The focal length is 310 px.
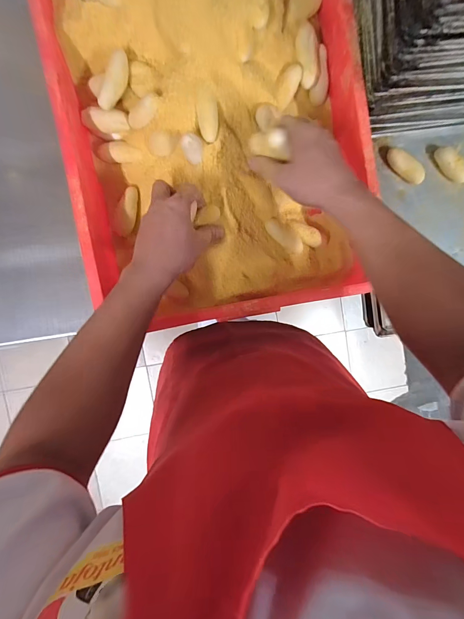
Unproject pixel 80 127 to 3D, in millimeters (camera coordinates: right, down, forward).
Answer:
(-220, -264, 458)

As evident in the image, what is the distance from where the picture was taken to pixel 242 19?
1.341 feet

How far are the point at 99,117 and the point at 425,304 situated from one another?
0.485 metres

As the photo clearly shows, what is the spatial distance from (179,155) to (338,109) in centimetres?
26.2

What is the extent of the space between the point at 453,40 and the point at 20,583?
23.68 inches

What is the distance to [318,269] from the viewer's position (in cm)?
52.4

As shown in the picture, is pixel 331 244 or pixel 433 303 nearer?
pixel 433 303

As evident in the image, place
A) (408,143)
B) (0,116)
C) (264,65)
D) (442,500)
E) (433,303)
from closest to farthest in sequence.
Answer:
(442,500)
(433,303)
(264,65)
(408,143)
(0,116)

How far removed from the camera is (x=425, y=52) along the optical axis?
355 millimetres

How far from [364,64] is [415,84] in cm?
7.6

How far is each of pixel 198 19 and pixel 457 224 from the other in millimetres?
527

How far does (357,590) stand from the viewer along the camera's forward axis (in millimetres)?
140

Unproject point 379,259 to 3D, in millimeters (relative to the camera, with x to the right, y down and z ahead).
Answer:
(156, -53, 333)

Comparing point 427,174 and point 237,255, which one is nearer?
point 237,255

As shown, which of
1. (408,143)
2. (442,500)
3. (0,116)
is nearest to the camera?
(442,500)

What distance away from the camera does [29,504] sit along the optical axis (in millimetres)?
220

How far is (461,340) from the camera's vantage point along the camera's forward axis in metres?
0.273

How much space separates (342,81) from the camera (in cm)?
46.4

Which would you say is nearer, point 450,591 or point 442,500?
point 450,591

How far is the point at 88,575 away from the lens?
0.560 feet

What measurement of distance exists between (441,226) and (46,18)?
0.680 meters

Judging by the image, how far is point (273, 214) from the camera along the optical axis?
500mm

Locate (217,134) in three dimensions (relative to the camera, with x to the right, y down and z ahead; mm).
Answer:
(-20, -239, 432)
